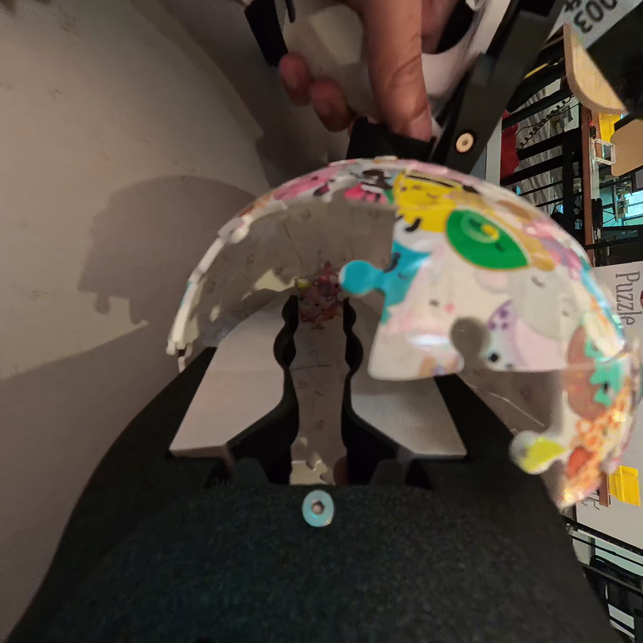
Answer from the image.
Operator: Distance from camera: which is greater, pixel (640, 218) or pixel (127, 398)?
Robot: pixel (640, 218)
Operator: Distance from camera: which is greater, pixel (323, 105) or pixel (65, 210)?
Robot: pixel (323, 105)
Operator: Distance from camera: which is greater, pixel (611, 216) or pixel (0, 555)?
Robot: pixel (611, 216)
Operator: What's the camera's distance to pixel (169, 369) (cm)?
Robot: 11.8 centimeters
